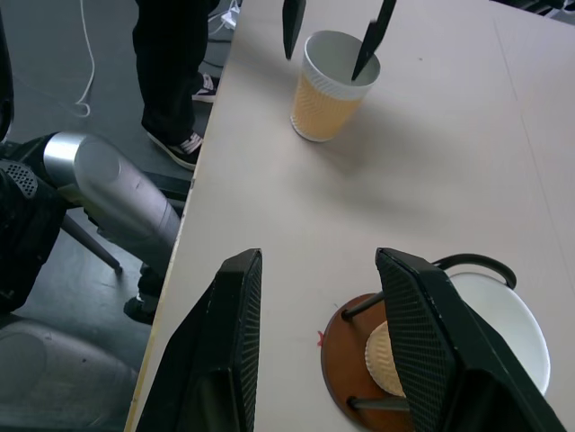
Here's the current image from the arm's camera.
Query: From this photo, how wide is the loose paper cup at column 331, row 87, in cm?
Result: 6.1
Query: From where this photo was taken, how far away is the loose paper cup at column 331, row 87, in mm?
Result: 295
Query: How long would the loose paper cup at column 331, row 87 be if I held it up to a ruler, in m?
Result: 0.100
